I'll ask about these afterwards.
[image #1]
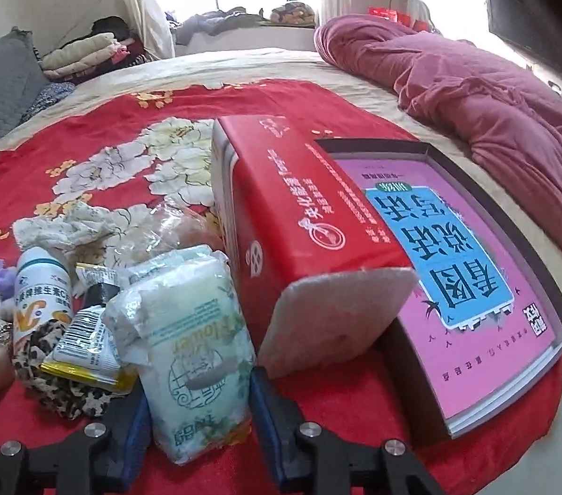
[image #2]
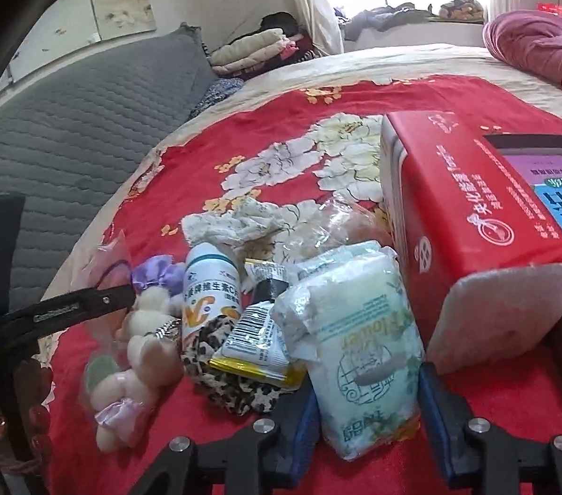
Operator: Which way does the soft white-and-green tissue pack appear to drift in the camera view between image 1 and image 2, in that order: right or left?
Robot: Right.
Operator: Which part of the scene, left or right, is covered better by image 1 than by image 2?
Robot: Right.
